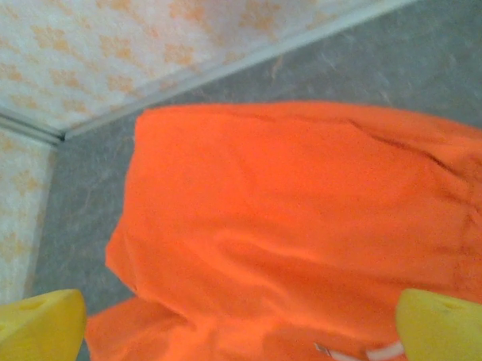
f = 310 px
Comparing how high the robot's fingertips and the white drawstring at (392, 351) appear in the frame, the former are higher.
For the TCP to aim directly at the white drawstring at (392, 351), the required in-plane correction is 125 mm right and 158 mm down.
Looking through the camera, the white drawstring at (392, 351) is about 252 mm away.
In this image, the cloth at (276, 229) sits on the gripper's right.
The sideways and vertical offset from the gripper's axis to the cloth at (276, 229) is 39 mm right and 112 mm down.
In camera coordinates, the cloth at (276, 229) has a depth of 330 mm.
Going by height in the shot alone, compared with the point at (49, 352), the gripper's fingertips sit higher.
